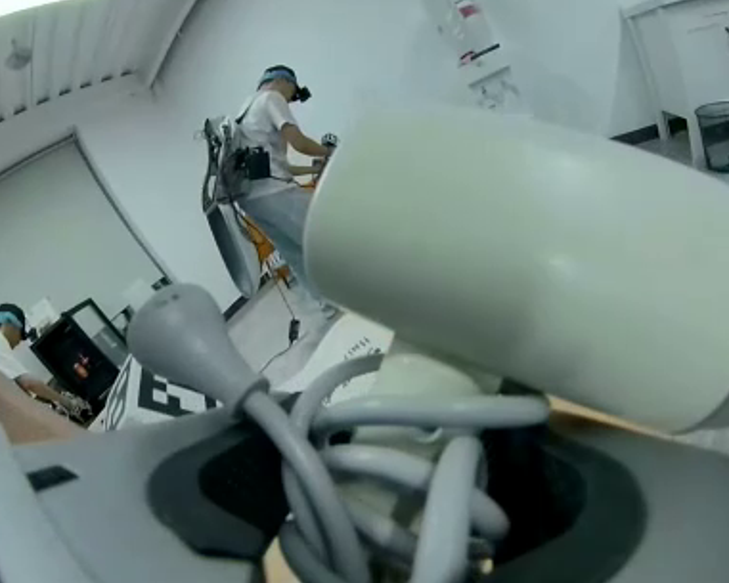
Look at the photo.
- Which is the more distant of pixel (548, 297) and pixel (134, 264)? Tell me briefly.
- The farther one is pixel (134, 264).
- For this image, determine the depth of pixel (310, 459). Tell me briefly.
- Roughly 0.07m.
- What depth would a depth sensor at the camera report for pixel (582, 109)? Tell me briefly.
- Somewhere near 1.19m.
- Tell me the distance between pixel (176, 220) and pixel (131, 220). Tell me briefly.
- About 0.46m, straight-line.
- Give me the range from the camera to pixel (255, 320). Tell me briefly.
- About 2.60m from the camera.
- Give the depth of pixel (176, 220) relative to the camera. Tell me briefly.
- Approximately 2.69m.
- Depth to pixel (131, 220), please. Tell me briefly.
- Pixel (131, 220) sits about 2.35m away.
